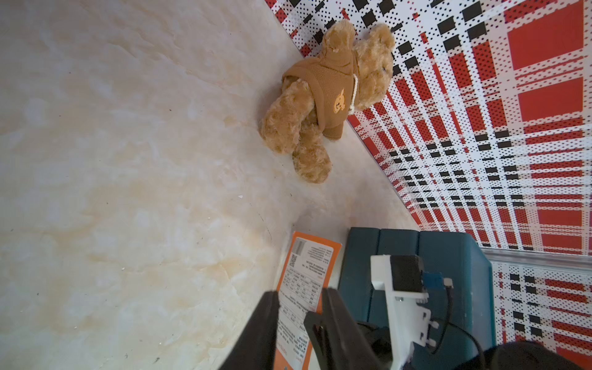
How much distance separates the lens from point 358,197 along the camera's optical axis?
21.27 inches

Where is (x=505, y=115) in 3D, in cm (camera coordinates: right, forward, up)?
(41.7, 41.3, 12.6)

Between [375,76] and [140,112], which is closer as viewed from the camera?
[140,112]

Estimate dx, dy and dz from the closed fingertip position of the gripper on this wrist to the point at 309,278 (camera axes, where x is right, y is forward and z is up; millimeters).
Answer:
(18, 203, -79)

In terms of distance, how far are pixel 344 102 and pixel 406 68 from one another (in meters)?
0.165

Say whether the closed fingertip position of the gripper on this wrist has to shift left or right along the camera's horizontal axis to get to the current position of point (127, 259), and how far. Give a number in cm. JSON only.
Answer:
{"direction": "left", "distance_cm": 18.7}

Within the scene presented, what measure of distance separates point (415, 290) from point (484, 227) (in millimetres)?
689

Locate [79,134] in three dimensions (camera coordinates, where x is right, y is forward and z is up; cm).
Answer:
(-22.5, 21.4, 4.6)

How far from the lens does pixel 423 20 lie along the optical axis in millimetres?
357

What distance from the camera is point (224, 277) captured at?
292 mm

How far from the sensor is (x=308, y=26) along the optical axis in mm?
432

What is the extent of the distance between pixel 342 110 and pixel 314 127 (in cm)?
6.8

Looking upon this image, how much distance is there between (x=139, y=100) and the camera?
25.0 cm

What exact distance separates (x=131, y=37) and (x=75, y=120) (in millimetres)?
115

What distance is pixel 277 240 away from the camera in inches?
14.09

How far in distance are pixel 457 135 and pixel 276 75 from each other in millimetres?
437

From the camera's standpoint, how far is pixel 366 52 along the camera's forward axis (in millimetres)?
365

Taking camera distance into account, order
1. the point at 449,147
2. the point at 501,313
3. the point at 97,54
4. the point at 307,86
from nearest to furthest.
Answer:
the point at 97,54 → the point at 307,86 → the point at 449,147 → the point at 501,313

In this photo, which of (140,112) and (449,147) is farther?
(449,147)

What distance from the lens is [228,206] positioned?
1.009ft

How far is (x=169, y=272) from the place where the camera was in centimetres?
25.1

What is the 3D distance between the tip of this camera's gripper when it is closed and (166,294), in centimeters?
23.0

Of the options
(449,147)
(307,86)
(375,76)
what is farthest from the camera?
(449,147)

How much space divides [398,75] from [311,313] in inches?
17.91

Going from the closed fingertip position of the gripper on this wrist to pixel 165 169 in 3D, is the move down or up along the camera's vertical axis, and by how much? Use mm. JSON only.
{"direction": "up", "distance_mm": 66}

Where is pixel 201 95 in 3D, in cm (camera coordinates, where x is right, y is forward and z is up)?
(-13.8, 30.0, 11.8)

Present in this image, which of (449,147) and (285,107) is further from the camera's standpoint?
(449,147)
